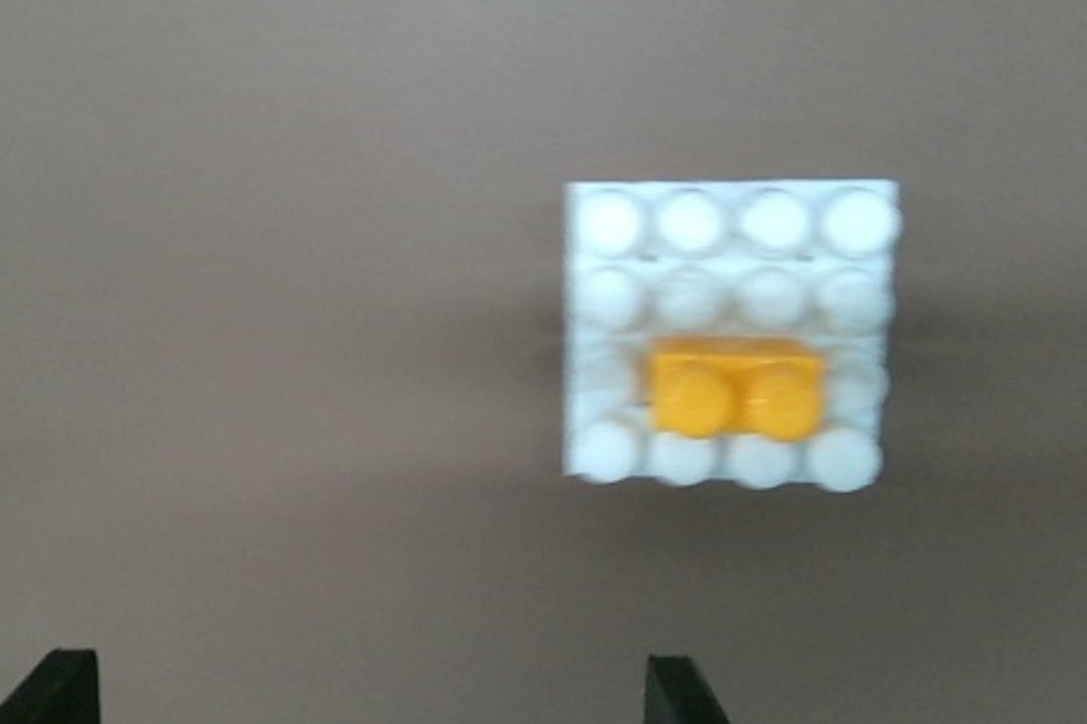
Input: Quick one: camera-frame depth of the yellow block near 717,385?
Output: ~34.0 centimetres
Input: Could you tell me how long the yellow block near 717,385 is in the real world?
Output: ~6.1 centimetres
